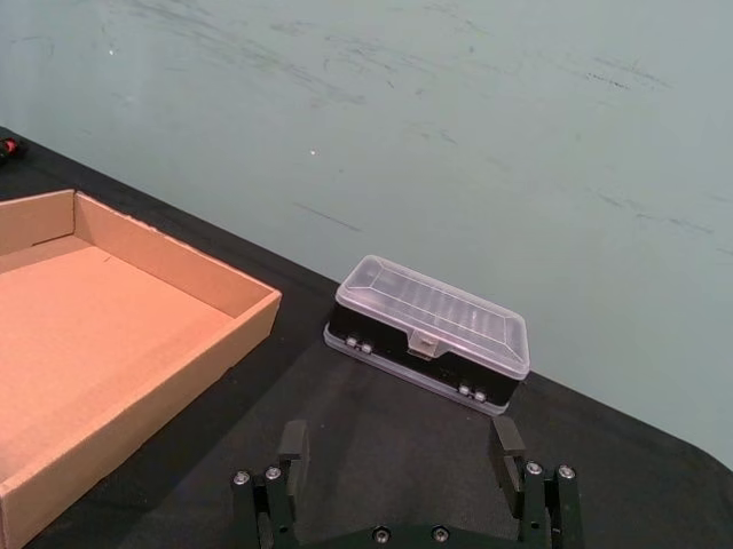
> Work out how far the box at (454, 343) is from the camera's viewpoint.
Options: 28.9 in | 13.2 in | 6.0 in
13.2 in
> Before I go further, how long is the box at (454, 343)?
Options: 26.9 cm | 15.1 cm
15.1 cm
